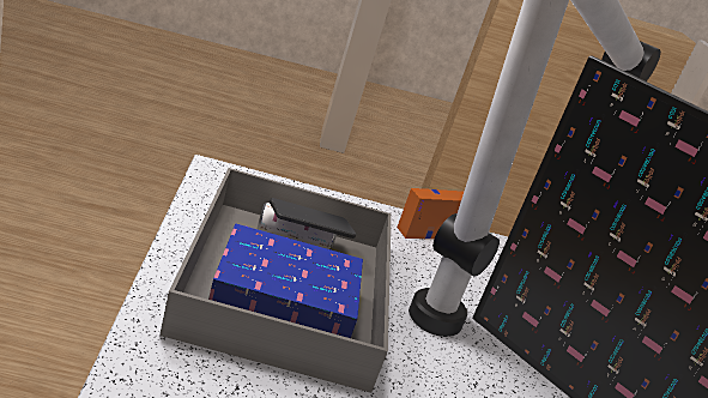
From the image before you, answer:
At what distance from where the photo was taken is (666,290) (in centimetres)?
83.8

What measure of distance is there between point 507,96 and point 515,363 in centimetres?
43.9

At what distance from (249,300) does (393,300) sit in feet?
0.955

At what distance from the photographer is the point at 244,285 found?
3.548ft

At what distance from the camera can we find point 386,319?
43.16 inches

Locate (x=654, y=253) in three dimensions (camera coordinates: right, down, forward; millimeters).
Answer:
(320, 59, 843)

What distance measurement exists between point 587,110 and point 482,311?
295 millimetres

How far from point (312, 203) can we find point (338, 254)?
0.606 feet

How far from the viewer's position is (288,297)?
108.6 centimetres

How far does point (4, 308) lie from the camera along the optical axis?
7.123 feet

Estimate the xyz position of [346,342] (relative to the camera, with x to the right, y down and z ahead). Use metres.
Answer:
(-0.010, 0.190, 1.029)

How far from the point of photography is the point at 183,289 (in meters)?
1.134

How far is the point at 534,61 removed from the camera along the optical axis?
1004mm

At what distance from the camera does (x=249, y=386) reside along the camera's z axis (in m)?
1.006

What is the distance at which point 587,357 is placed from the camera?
915 millimetres

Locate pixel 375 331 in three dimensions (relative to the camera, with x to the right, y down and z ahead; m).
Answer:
(0.031, 0.196, 1.147)
